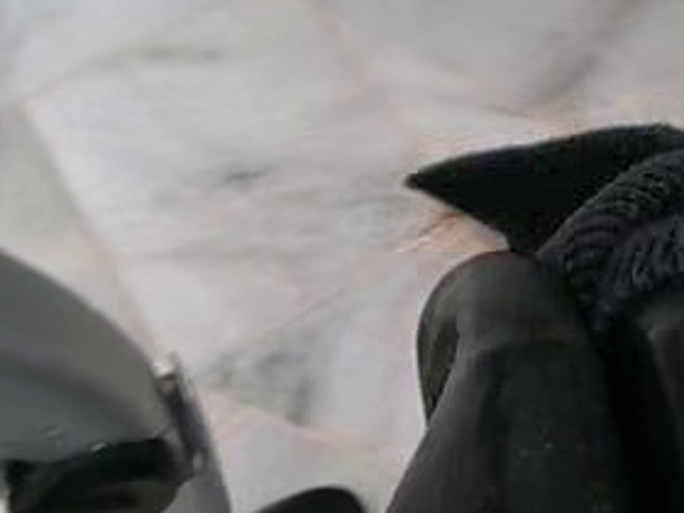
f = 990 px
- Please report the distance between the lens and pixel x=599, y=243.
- 8 centimetres
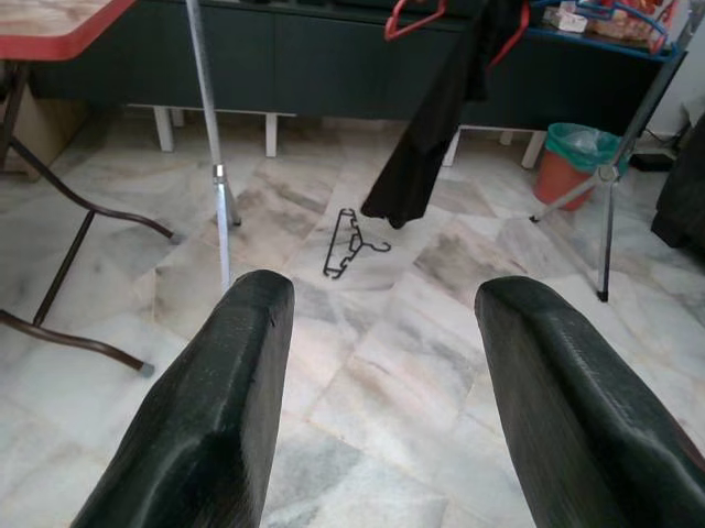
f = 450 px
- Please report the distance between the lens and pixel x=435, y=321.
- 114 centimetres
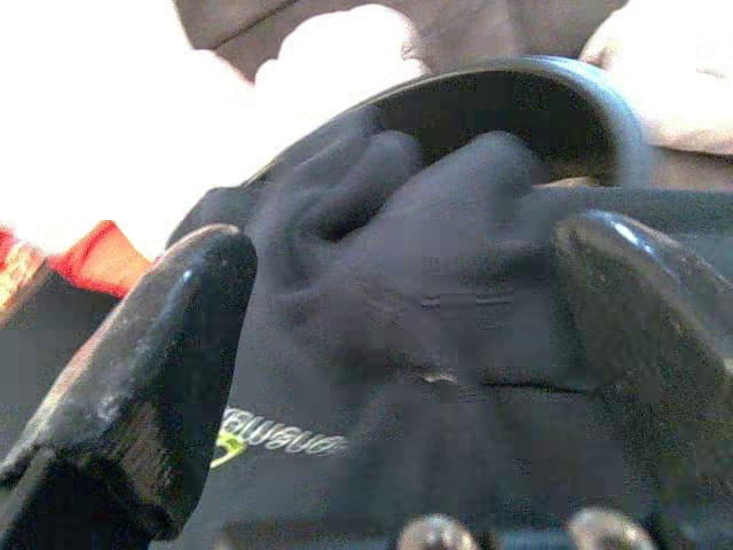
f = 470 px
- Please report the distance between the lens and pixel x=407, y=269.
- 12 centimetres
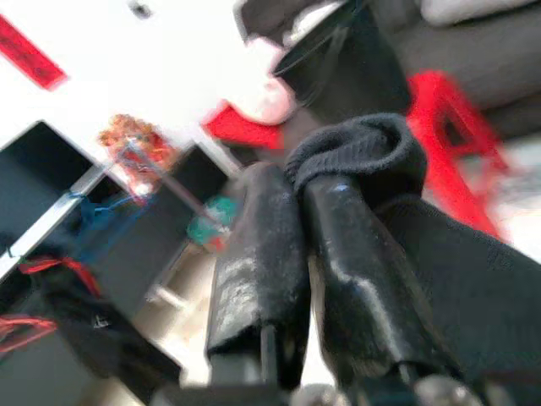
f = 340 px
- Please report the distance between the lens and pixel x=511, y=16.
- 84 centimetres
